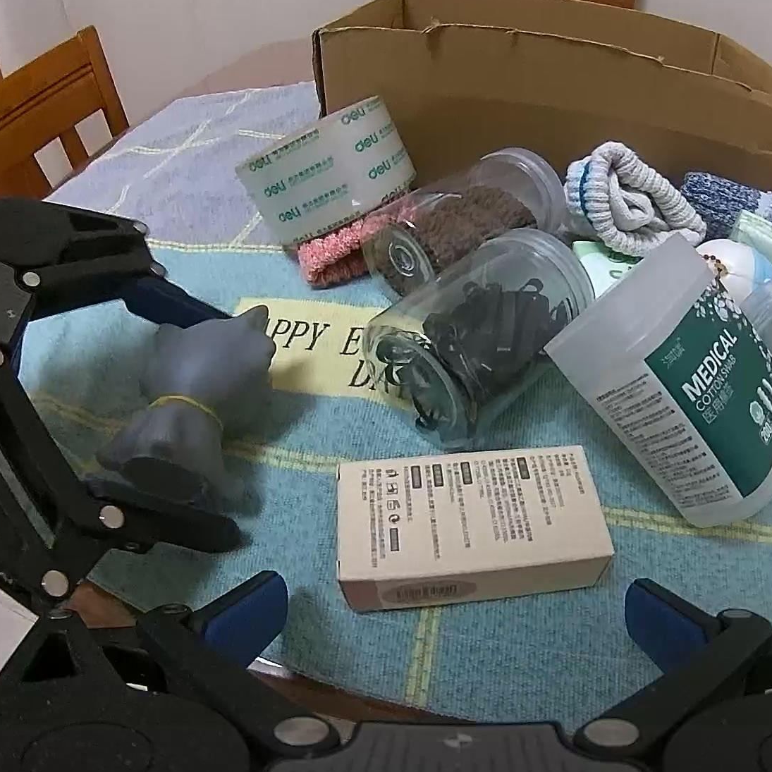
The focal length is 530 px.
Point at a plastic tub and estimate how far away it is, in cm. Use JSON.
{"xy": [454, 351], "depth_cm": 15.2}
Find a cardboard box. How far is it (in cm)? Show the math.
Pixel: (466, 527)
Opposite edges: (338, 538), (602, 514)
Size in pixels = sqrt((602 - 338)^2 + (538 - 514)^2) = 265 px
Real size: about 7.2 cm
Depth = focal length * real size / size in pixels = 530 * 7.2 / 265 = 14.4 cm
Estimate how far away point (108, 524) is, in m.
0.114
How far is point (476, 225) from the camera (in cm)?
19.0
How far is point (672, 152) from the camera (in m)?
0.213
